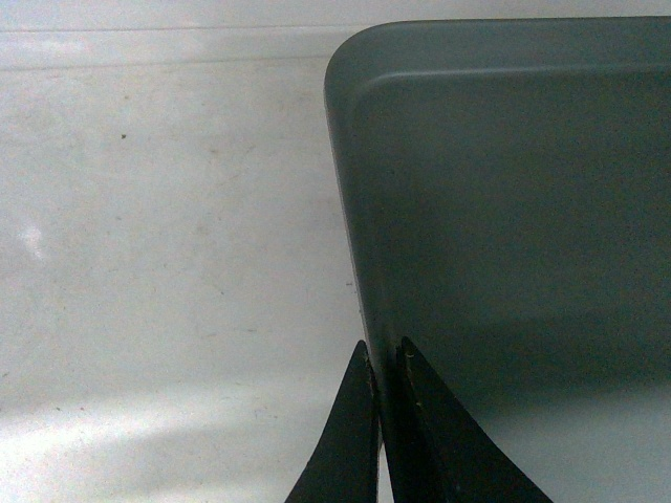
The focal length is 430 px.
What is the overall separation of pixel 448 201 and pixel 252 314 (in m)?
0.09

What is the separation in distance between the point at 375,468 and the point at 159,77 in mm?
233

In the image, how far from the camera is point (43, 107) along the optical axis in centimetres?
22.1

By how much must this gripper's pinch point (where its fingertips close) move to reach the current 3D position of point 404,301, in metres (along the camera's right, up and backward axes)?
(0.008, 0.011, -0.012)

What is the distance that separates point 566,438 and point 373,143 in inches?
3.92

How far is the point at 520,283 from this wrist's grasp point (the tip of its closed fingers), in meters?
0.05

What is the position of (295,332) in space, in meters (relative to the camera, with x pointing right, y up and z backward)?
(-0.017, -0.028, -0.157)

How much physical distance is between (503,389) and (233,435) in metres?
0.09

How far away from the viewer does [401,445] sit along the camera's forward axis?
86 millimetres

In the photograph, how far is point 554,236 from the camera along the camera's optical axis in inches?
4.85

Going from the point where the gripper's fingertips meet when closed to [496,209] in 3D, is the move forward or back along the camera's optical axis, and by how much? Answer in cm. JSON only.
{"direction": "forward", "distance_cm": 2.8}

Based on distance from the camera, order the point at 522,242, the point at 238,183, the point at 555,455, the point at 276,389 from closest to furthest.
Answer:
the point at 555,455
the point at 522,242
the point at 276,389
the point at 238,183

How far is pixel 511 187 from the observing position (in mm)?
132

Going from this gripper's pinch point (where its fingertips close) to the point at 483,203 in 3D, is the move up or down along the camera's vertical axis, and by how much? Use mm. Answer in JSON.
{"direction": "up", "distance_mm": 39}

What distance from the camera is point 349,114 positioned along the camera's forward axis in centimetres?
14.5

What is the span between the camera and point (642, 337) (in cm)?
11.0

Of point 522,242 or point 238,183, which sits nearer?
point 522,242

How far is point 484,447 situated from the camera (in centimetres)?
6.7

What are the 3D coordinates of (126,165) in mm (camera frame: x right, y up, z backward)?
(-106, 46, -209)

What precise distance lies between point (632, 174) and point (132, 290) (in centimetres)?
18.7

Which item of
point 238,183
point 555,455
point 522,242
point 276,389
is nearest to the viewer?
point 555,455

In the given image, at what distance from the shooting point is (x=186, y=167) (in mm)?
209

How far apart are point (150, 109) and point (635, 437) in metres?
0.24

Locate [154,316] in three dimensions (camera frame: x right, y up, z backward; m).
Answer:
(-0.072, -0.023, -0.164)

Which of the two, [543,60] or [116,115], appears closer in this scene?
[543,60]

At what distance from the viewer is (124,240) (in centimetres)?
18.4

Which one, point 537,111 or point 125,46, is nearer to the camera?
point 537,111
